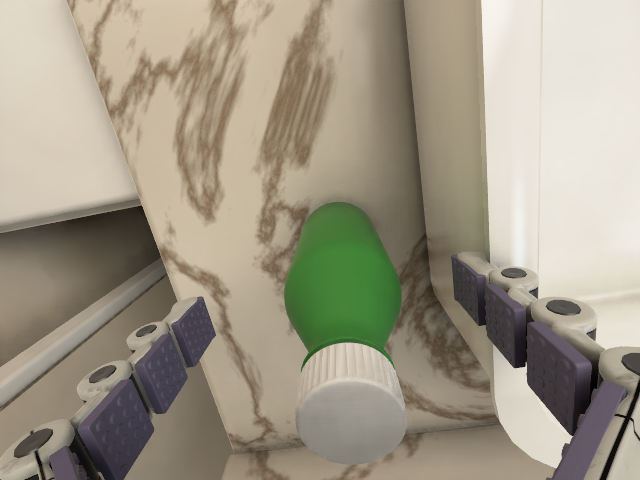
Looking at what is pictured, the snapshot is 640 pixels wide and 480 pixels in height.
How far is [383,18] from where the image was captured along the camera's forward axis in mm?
210

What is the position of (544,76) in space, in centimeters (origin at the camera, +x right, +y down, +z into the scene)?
(14.9, -10.8, 20.6)

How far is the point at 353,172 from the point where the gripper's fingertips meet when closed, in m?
0.126

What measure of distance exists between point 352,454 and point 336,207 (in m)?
0.159

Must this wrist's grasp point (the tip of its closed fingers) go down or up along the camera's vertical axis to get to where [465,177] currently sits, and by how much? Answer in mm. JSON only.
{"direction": "up", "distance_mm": 58}

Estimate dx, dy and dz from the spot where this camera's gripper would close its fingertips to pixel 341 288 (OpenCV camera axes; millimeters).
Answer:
(5, -7, -22)

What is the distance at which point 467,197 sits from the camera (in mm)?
155

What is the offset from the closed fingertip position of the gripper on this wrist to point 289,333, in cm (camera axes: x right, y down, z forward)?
(-3.2, 6.0, 14.2)

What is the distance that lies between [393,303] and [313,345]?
4.3 centimetres

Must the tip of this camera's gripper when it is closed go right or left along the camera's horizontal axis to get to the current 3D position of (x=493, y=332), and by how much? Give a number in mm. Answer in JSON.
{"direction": "right", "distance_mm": 57}

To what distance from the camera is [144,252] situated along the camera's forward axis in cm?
60.9

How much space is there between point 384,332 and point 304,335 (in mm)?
32

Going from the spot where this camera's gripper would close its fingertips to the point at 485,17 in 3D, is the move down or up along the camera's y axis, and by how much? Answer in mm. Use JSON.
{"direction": "up", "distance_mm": 98}

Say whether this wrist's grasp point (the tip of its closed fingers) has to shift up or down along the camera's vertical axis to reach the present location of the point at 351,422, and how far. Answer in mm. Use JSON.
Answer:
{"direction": "down", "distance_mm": 24}

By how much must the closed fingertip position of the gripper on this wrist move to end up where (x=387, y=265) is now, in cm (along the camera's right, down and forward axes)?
(2.9, -1.5, -0.1)

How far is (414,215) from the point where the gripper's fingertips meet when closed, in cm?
13.5

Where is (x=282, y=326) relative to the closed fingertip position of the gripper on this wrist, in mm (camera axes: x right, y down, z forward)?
(-38, 53, 140)

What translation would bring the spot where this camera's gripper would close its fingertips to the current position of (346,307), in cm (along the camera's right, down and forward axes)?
(0.7, -0.1, -2.9)

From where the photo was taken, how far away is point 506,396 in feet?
0.470

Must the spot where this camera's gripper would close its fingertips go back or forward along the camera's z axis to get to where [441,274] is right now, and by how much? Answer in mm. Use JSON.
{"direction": "forward", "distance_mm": 79}
